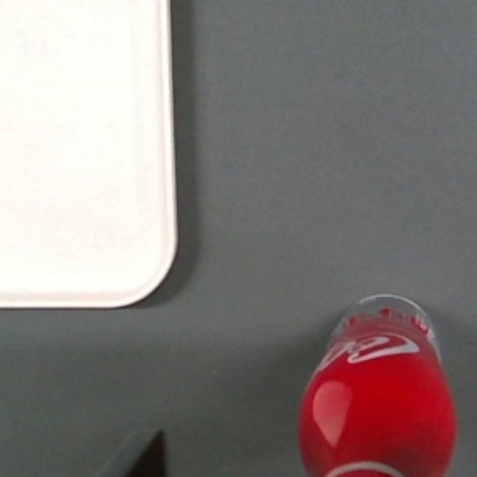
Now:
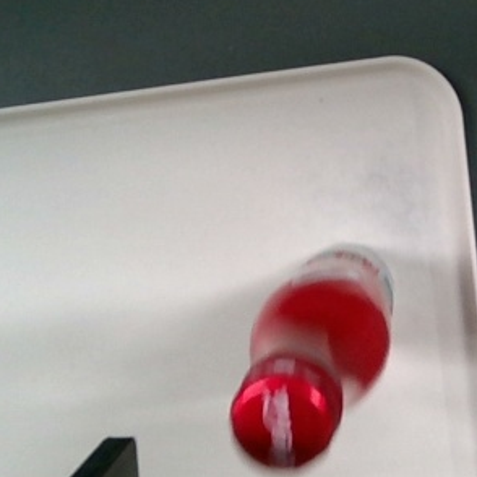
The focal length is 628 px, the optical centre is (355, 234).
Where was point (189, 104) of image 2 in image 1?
out of view
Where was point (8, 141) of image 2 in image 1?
out of view
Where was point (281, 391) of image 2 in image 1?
moved
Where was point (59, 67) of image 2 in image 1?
out of view
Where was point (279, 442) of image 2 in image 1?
moved
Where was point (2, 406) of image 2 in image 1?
out of view
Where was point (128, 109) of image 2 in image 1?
out of view
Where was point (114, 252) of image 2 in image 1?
out of view
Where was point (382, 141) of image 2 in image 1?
out of view
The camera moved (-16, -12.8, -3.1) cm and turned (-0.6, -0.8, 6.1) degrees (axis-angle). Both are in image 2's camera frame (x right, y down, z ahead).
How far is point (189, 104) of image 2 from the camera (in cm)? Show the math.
Same point in image 1: out of view, so can't triangulate
Estimated depth ≈ 33.3 cm
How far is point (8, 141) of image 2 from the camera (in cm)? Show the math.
Same point in image 1: out of view, so can't triangulate
Estimated depth ≈ 34.0 cm
